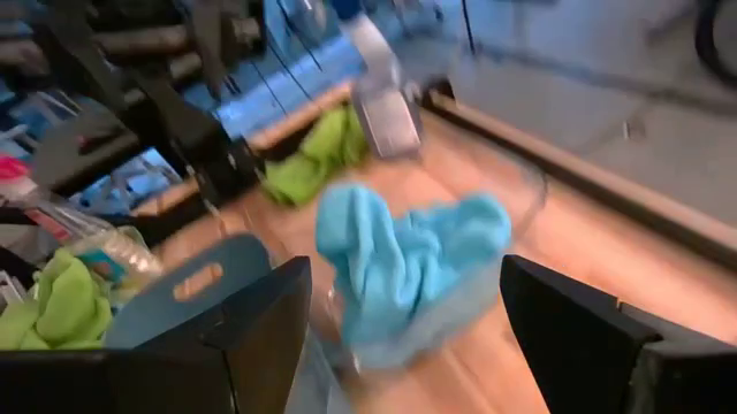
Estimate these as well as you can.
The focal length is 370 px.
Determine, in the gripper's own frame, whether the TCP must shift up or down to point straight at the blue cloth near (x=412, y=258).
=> down
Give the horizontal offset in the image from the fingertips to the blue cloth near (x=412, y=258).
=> 2.5 centimeters to the right
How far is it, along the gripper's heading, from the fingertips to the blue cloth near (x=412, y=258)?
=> roughly 22.6 centimeters
